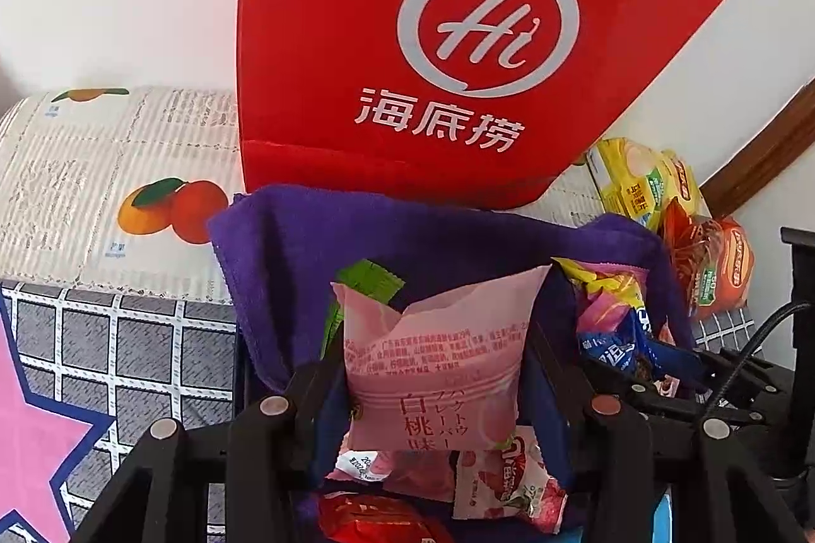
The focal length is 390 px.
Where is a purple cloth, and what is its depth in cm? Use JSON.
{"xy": [282, 242], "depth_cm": 21.4}
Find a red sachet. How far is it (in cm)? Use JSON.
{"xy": [376, 524], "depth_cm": 13.1}
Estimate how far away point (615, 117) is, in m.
0.223
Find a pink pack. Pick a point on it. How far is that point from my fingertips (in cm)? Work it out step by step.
Where the fingertips would meet: pixel (438, 333), depth: about 13.1 cm
Pink pack: pixel (433, 376), depth: about 9.3 cm
Ahead = object depth - fingertip depth = 9.3 - 13.1 = -3.8 cm
Right of the fingertips: about -0.1 cm
Down from the fingertips: about 0.1 cm
Straight-line distance = sqrt(ahead^2 + right^2 + down^2) = sqrt((-3.8)^2 + (-0.1)^2 + 0.1^2) = 3.8 cm
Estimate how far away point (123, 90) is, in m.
0.234
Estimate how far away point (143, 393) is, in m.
0.152
